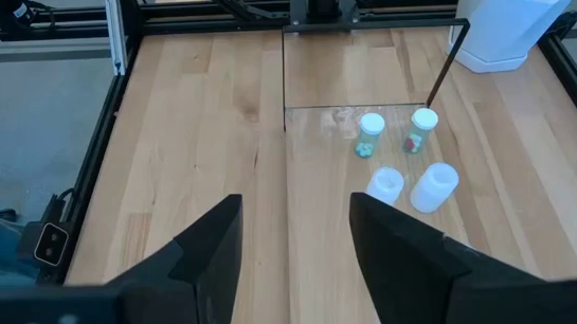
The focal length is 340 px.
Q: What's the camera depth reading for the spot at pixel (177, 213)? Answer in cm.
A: roughly 45.6 cm
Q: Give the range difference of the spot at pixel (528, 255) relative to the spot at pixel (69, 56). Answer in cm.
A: roughly -146.4 cm
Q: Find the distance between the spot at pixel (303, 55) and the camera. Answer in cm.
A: roughly 60.9 cm
